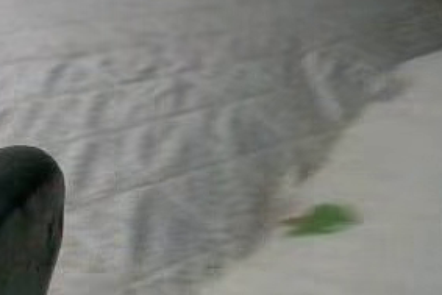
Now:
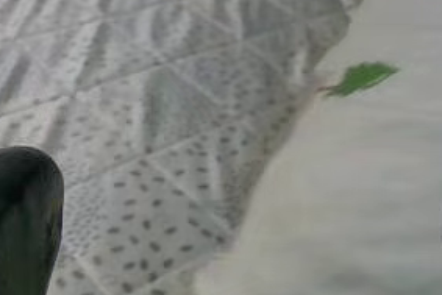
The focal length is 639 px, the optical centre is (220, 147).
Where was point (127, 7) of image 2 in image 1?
[117, 124]
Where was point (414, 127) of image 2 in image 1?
[413, 265]
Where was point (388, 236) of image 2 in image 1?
out of view
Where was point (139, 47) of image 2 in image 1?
[128, 166]
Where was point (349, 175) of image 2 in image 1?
out of view
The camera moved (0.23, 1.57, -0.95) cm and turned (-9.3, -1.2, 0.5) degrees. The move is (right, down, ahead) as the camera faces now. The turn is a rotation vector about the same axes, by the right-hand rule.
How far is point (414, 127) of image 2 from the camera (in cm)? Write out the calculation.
Match in image 1: (413, 265)
Lens distortion: small
With the camera's turn undone = (413, 265) rotated by (9.3, 1.2, -0.5) degrees = (425, 159)
Disparity in y = 159 - 127 = 32 px
Pixels from centre = 159 - 147 = 12 px
Depth = (focal length * move down - pixels from centre * move ahead) / disparity = (639 * 1.57 - 12 * (-0.95)) / 32 = (1003.23 - (-11.4)) / 32 = 1014.63 / 32 = 31.7 cm
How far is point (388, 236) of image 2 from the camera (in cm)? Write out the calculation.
Match in image 1: out of view, so can't triangulate
Depth ≈ 28.6 cm
